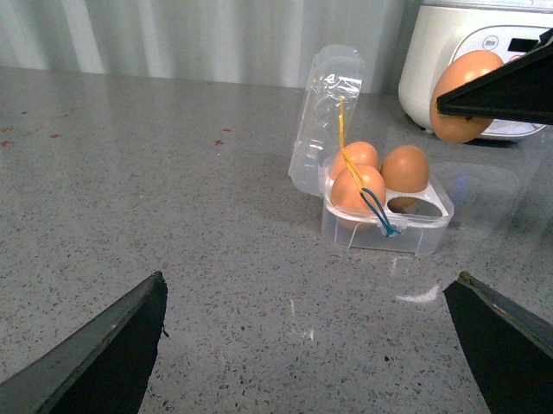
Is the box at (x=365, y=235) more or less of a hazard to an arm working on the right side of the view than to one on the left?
More.
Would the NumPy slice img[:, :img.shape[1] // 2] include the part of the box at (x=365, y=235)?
No.
